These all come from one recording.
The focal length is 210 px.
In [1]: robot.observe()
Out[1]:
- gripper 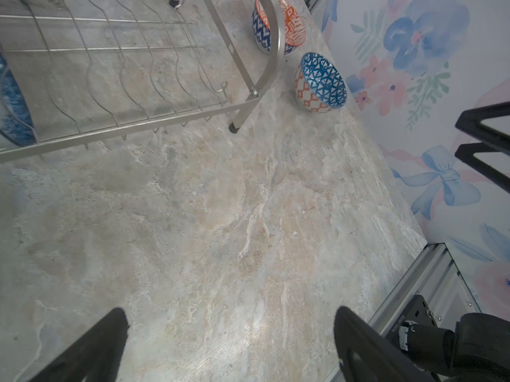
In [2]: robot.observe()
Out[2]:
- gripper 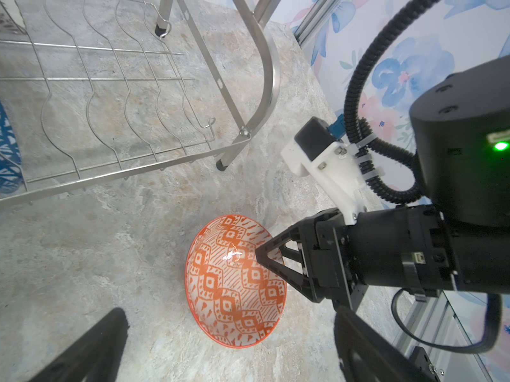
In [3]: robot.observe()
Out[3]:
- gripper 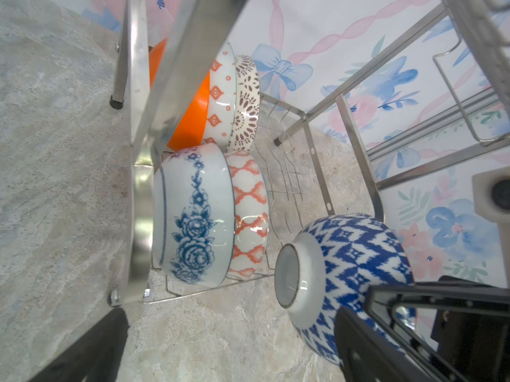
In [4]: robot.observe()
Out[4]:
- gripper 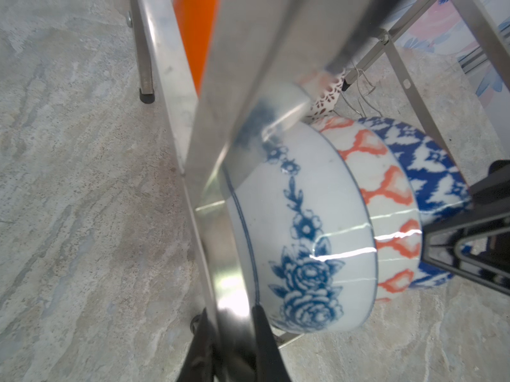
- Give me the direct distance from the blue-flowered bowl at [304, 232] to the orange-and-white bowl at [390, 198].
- 4.1 centimeters
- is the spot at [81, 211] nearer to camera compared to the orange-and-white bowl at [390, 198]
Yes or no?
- no
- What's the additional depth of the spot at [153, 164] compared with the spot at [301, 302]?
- 12.6 centimeters
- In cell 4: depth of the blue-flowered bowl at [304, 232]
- 8.4 centimeters
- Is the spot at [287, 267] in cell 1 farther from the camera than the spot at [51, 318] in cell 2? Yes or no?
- yes
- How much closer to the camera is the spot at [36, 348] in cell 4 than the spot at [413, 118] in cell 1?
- 44.7 centimeters
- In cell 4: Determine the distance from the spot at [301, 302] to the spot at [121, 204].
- 17.9 centimeters
